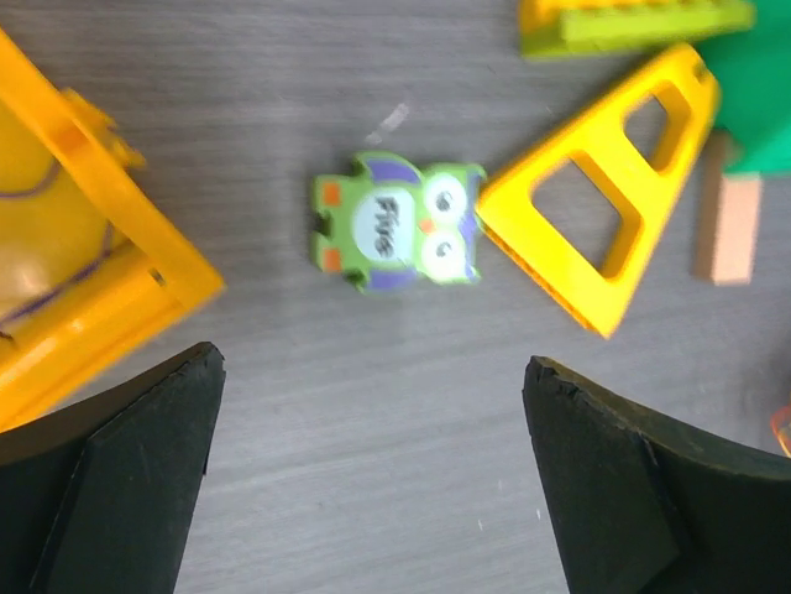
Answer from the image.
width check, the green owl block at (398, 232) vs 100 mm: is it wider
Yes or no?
no
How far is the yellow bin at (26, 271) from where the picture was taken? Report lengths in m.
0.192
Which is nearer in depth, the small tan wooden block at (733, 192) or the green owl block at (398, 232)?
green owl block
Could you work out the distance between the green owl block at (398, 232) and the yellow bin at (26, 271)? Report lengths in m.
0.138
